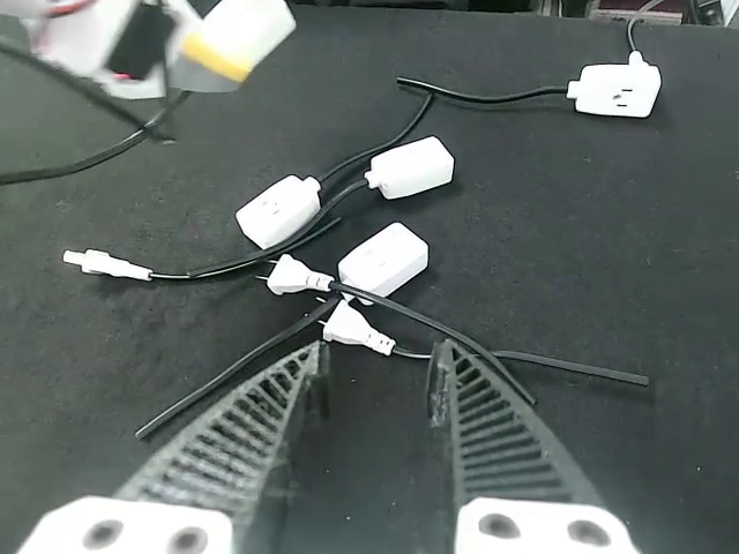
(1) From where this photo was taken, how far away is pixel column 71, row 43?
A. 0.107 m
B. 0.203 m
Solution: B
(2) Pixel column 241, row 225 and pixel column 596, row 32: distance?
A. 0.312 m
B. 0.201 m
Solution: A
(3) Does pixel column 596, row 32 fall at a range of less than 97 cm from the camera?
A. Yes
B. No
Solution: A
